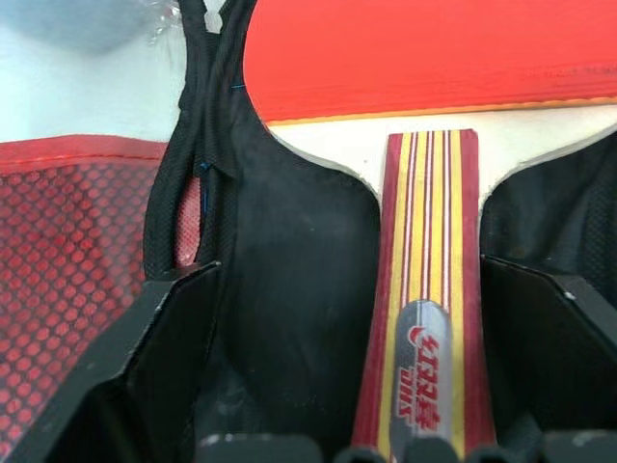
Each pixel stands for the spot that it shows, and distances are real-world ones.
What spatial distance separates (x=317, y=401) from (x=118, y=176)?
0.086 m

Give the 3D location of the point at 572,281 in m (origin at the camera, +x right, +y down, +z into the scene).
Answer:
(0.050, 0.009, 0.069)

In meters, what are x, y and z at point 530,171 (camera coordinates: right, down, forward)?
(0.064, -0.017, 0.106)

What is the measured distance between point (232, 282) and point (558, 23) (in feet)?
0.391

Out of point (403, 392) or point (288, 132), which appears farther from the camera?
point (288, 132)

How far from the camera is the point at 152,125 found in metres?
0.156

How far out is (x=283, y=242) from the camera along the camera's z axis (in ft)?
0.366

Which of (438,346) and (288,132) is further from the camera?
(288,132)

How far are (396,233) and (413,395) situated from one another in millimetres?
38

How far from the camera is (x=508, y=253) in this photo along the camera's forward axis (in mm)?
102

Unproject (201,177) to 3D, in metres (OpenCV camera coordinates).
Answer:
(-0.032, -0.017, 0.118)

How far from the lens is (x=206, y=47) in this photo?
0.475ft

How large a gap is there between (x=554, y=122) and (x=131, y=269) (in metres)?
0.121

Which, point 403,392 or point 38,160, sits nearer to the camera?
point 403,392

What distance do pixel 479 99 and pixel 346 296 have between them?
68mm

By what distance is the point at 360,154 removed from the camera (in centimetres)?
10.9

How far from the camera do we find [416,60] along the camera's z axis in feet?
0.381

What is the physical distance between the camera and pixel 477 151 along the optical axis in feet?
0.292

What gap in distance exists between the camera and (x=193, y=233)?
0.111 metres

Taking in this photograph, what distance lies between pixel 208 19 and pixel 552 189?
139mm

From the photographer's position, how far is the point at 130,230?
0.109 metres
